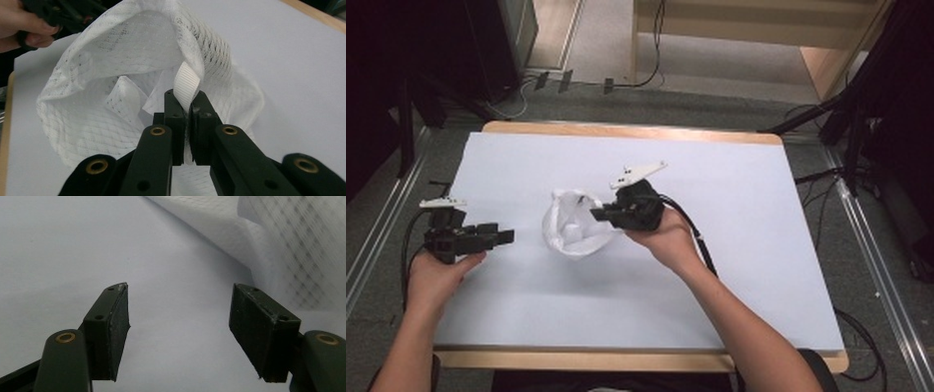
Which is farther from the spot the photo was taken from, the point at x=214, y=313 or the point at x=140, y=359?
=> the point at x=214, y=313
Distance of the point at x=167, y=361 from camera < 10 centimeters?
=> no
When you look at this picture and think about how far things are from the camera, which would you say is nearer, the point at x=81, y=271 or the point at x=82, y=211?
=> the point at x=81, y=271
how far is it the point at x=219, y=347 to the point at x=214, y=313
(in centimeters) No need to be exact.
=> about 3 centimeters
how far is it the point at x=194, y=238 to the point at x=167, y=361
(in centimeters) No need to be exact.
=> about 13 centimeters
Do you think the point at x=219, y=347 or the point at x=194, y=238 is closer to the camera?
=> the point at x=219, y=347
Please give distance of the point at x=81, y=271 from the point at x=140, y=359. (in centimeters) No need to be exact.
=> about 8 centimeters
